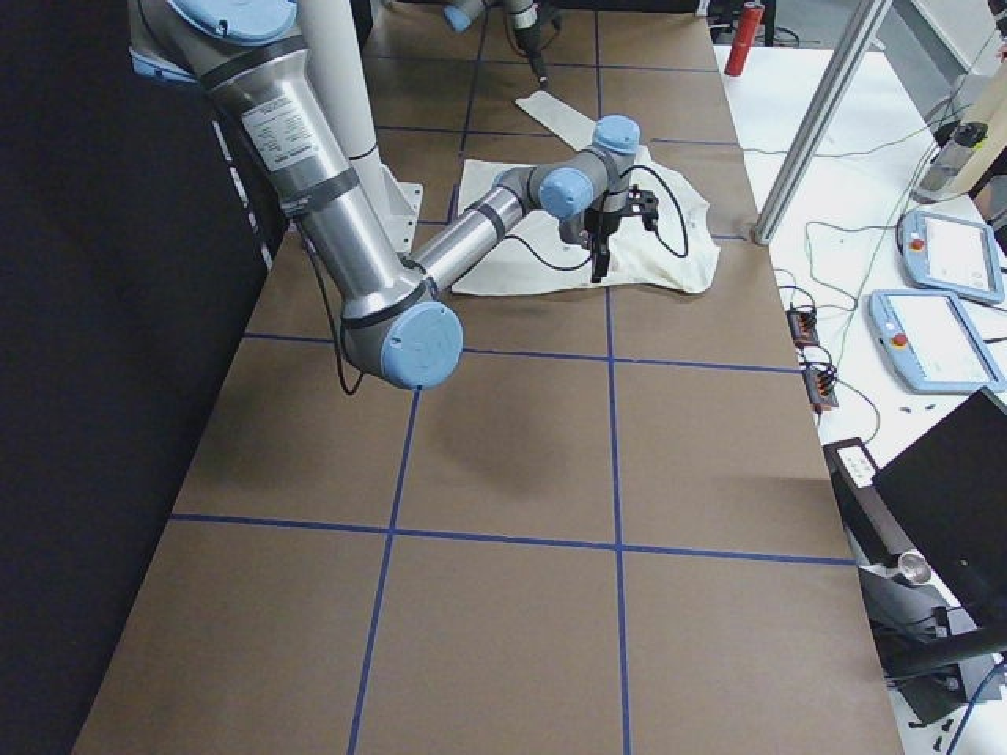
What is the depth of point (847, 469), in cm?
113.3
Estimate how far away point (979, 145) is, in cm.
154.6
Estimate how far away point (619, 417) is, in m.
1.156
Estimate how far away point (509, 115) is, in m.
1.772
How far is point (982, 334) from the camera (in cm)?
140.3
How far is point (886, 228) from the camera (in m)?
1.620
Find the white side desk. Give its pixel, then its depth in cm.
(833, 232), 161.8 cm
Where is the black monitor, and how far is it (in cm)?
(949, 488), 86.3 cm
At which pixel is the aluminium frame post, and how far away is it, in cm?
(856, 38), 103.5 cm
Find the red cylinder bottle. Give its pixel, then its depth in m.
(748, 24), 1.948 m
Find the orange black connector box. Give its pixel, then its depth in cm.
(801, 323), 138.0 cm
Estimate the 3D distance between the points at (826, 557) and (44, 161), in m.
1.314
